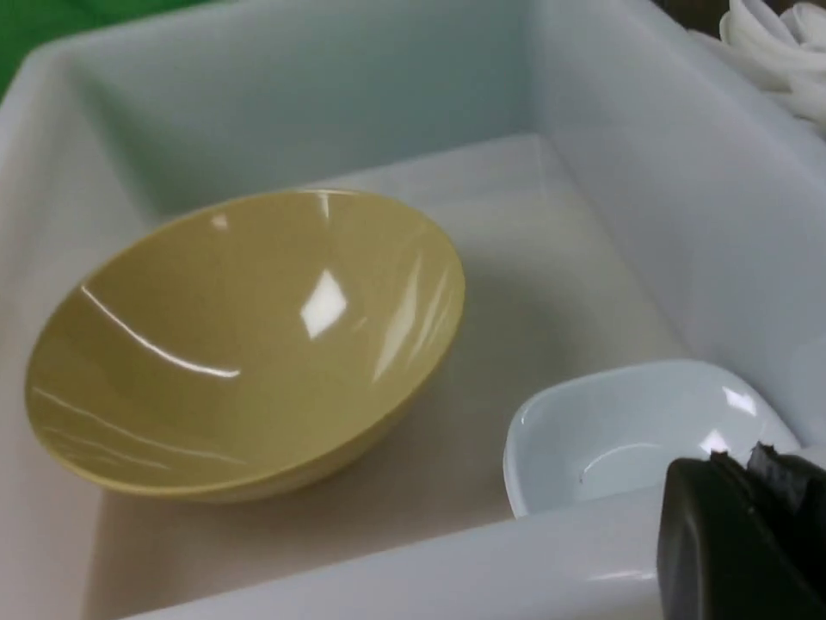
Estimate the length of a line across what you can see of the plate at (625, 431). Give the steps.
Physical size ~ 12.6 cm
Edges: (503, 459), (771, 407)
Size in the image = sqrt((771 - 503)**2 + (459 - 407)**2) = 273 px
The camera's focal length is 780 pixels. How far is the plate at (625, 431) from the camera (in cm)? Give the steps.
Distance = focal length * physical size / size in the image = 780 * 12.6 / 273 = 36.0 cm
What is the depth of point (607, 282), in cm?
50.5
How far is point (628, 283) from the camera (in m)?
0.50
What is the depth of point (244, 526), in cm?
40.6
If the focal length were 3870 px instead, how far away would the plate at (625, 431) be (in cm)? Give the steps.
Distance = focal length * physical size / size in the image = 3870 * 12.6 / 273 = 178.6 cm
